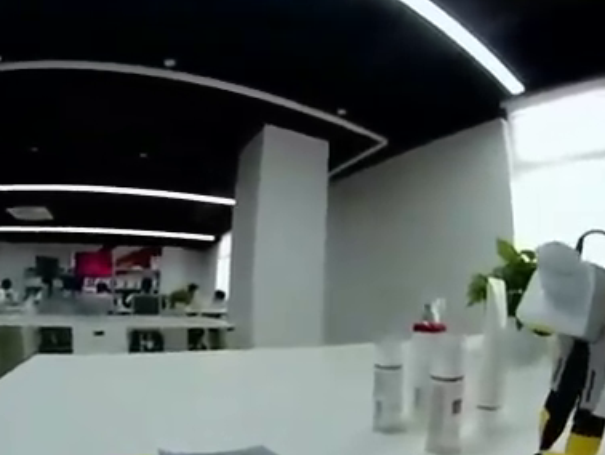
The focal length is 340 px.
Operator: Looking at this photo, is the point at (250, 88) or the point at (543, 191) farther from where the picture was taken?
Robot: the point at (250, 88)
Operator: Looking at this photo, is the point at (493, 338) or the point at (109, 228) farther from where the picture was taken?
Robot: the point at (109, 228)
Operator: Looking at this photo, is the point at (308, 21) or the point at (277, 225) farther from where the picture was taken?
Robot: the point at (277, 225)
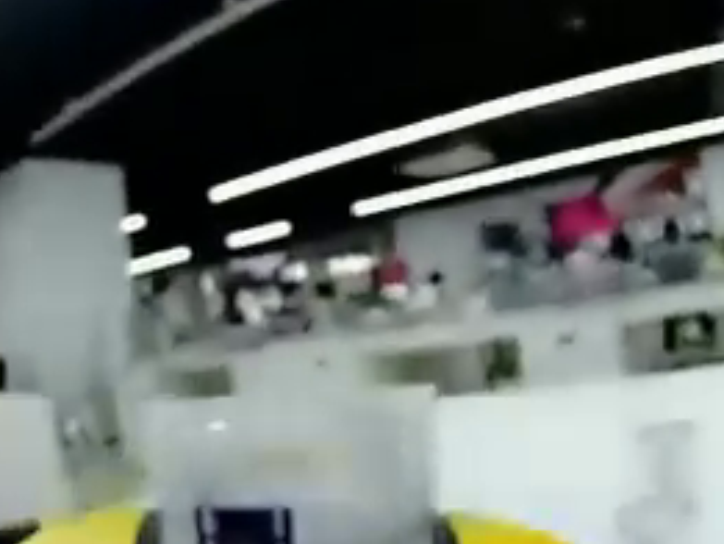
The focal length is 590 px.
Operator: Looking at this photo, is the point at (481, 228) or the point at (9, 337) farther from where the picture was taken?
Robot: the point at (481, 228)
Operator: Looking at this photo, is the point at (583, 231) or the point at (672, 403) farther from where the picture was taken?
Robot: the point at (583, 231)
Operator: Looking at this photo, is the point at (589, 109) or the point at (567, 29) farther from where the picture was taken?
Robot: the point at (589, 109)
